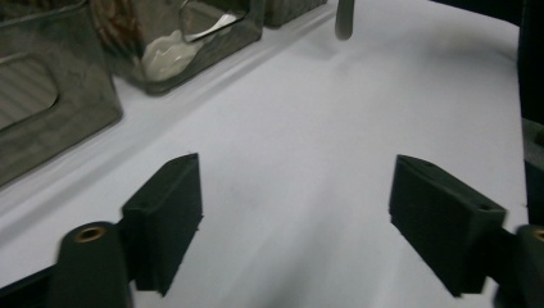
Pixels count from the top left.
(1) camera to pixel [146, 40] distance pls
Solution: approx. 0.183 m
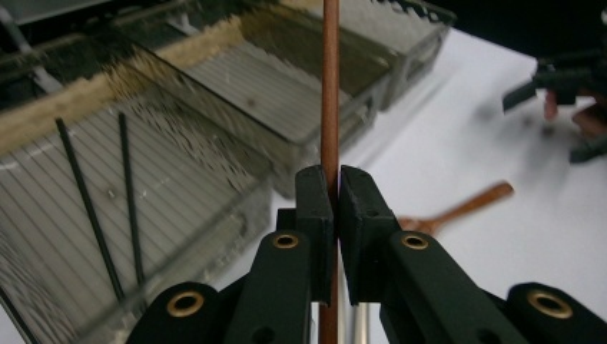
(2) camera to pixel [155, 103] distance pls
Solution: approx. 0.288 m
